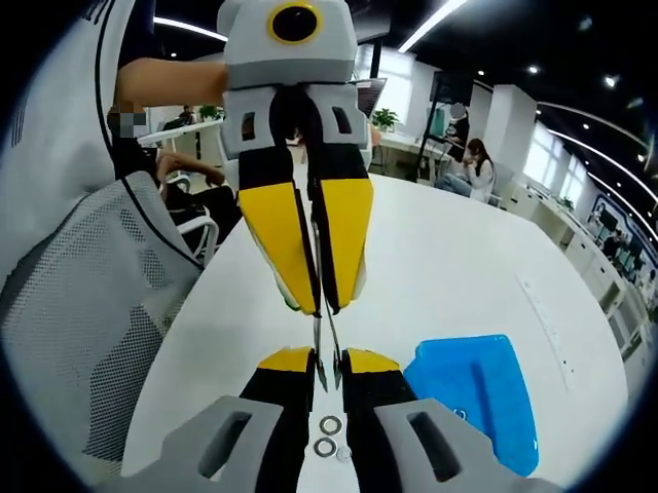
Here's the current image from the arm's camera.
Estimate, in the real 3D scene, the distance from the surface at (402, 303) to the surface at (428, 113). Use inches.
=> 77.4
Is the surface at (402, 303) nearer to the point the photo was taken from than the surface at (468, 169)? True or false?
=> true
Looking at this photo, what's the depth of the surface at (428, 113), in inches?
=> 59.6
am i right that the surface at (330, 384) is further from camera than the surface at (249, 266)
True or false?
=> false
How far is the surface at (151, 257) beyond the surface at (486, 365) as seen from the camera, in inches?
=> 1.0
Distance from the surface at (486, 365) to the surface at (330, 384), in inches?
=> 7.0
